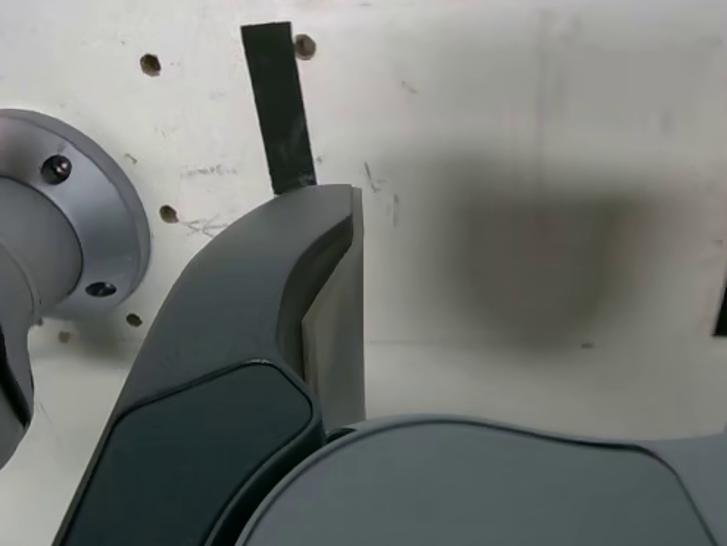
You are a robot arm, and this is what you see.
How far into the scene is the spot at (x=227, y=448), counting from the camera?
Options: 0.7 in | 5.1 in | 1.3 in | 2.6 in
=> 2.6 in
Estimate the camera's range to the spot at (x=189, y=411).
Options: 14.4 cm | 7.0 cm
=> 7.0 cm
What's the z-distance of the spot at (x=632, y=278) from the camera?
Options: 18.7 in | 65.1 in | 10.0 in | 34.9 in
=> 10.0 in
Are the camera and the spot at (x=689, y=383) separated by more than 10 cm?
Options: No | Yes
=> Yes
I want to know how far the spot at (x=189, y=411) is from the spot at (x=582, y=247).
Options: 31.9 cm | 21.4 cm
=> 21.4 cm
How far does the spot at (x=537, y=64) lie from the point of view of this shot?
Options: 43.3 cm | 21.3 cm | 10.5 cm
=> 21.3 cm
